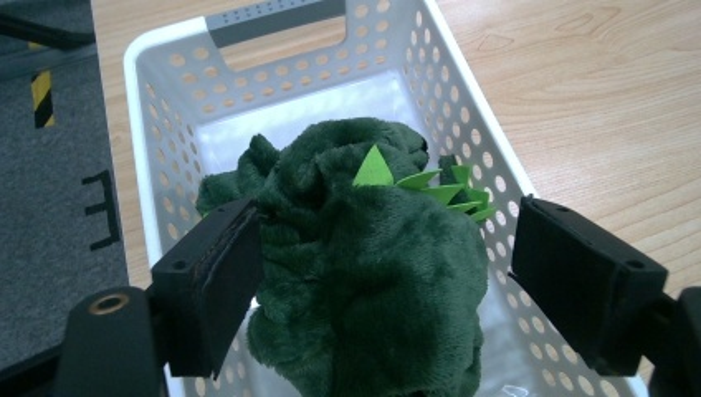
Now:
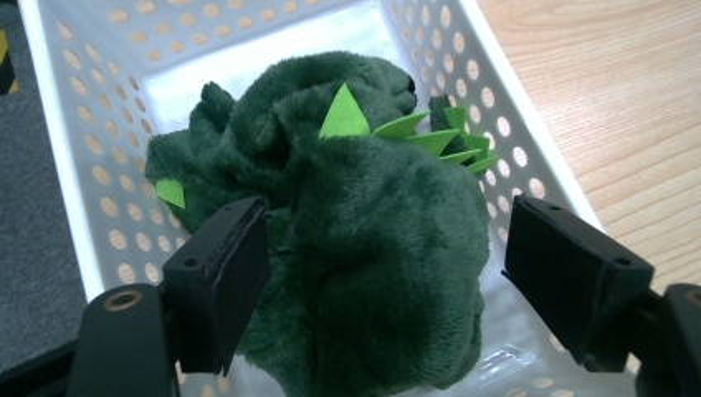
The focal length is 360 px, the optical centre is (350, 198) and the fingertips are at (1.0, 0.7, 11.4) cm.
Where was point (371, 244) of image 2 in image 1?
[392, 271]
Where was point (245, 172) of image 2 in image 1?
[284, 210]
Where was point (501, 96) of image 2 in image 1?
[498, 159]
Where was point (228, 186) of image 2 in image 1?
[268, 220]
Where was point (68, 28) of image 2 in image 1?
[152, 88]
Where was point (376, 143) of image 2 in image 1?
[398, 191]
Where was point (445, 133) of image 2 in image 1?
[452, 186]
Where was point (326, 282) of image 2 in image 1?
[353, 302]
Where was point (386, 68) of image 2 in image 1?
[404, 131]
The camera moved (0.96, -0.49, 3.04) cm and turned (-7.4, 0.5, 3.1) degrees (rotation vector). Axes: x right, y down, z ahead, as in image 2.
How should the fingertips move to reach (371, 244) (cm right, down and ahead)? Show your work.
Same point in image 1: (392, 271)
Lens distortion: small
Without the rotation = (392, 271) rotated by (7.4, -0.5, -3.1) degrees = (391, 221)
Shift in y = 221 - 244 = -23 px
Pixels from centre = 221 - 198 = 23 px
Depth = (focal length * move down - pixels from centre * move ahead) / shift = (360 * (-0.49) - 23 * 3.04) / (-23) = (-176.4 - 69.92) / (-23) = -246.32 / (-23) = 10.7 cm
Right of the camera = (x - centre x) * depth / focal length = (371 - 350) * 10.7 / 360 = 0.6 cm
Down from the camera = (y - centre y) * depth / focal length = (244 - 198) * 10.7 / 360 = 1.4 cm
From the fingertips = (right, down, depth) - fingertips = (0.6, 1.4, 10.7) - (1.0, 0.7, 11.4) = (-0.4, 0.7, -0.7) cm
If I closed now, would that point be between the fingertips? yes
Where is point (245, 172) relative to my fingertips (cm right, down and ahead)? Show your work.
Same point in image 1: (284, 210)
Lens distortion: small
Without the rotation = (284, 210) rotated by (7.4, -0.5, -3.1) degrees = (280, 167)
Shift in x = 280 - 245 = 35 px
Pixels from centre = 280 - 350 = -70 px
Depth = (focal length * move right - pixels from centre * move ahead) / shift = (360 * 0.96 - (-70) * 3.04) / 35 = (345.6 - (-212.8)) / 35 = 558.4 / 35 = 16.0 cm
Right of the camera = (x - centre x) * depth / focal length = (245 - 350) * 16.0 / 360 = -4.7 cm
Down from the camera = (y - centre y) * depth / focal length = (172 - 198) * 16.0 / 360 = -1.2 cm
From the fingertips = (right, down, depth) - fingertips = (-4.7, -1.2, 16.0) - (1.0, 0.7, 11.4) = (-5.7, -1.9, 4.6) cm
If I closed now, would that point be between the fingertips? no
